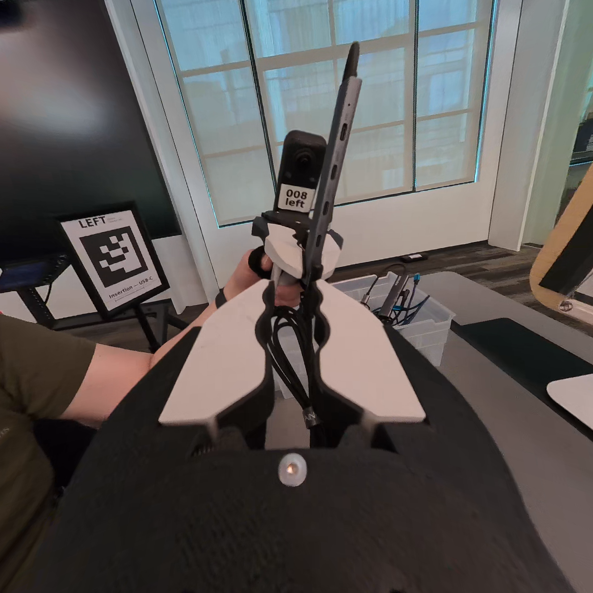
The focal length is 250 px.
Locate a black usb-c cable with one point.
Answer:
(285, 369)

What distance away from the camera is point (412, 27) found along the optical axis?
2314 millimetres

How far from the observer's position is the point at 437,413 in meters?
0.064

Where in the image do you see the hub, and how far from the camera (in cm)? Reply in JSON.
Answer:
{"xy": [337, 160], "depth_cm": 14.4}

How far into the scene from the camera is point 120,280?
0.774 meters

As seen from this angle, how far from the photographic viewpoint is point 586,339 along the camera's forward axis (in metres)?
0.414

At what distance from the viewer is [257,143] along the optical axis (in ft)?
8.360

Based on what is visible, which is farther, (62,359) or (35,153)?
(35,153)

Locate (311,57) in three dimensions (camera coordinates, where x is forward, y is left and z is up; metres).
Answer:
(2.332, -0.138, 2.236)

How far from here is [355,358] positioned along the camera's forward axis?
8.0cm

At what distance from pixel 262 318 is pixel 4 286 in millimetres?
1889

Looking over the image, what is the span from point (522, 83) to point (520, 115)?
0.268 meters

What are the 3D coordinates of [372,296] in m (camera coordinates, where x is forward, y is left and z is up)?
(0.568, -0.174, -0.001)

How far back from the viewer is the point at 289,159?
0.841ft

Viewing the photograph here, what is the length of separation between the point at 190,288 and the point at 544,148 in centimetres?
393.4

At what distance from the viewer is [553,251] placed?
12.41 inches

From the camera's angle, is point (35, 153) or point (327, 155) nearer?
point (327, 155)

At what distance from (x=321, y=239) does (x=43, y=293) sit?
3178mm

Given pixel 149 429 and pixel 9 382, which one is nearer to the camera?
pixel 149 429
